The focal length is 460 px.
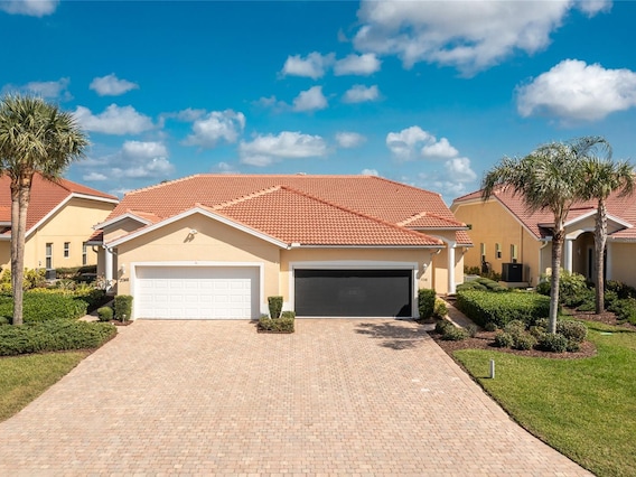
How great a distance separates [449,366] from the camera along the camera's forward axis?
41.9 feet

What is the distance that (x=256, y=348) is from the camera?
14324mm

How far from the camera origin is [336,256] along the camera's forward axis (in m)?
18.5

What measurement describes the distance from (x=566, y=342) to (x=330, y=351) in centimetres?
704

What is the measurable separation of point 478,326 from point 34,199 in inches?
1075

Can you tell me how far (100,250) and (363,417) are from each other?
19857mm

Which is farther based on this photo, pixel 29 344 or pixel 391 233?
pixel 391 233

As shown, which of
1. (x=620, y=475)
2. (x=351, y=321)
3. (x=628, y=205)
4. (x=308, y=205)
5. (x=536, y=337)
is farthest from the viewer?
(x=628, y=205)

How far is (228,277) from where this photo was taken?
18292 mm

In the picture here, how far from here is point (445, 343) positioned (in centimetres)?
1497

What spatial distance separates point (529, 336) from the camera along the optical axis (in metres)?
14.4

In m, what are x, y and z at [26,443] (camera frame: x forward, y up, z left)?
(8.10, -3.72, 5.28)

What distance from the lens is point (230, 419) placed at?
921 centimetres

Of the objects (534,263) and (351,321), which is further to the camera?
(534,263)

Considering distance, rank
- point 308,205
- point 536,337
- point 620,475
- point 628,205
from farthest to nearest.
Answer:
point 628,205 > point 308,205 > point 536,337 > point 620,475

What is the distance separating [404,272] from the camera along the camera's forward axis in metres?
18.8

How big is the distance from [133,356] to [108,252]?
11901 millimetres

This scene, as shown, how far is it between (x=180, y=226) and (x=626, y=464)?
1530cm

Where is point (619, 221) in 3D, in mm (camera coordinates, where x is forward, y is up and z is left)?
(23144, 861, -15005)

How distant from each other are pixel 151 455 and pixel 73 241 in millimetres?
26376

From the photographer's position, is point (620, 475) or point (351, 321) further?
point (351, 321)

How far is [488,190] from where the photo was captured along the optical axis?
15.2 meters

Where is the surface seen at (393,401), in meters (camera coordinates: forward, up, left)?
(10.30, -3.66, -1.70)
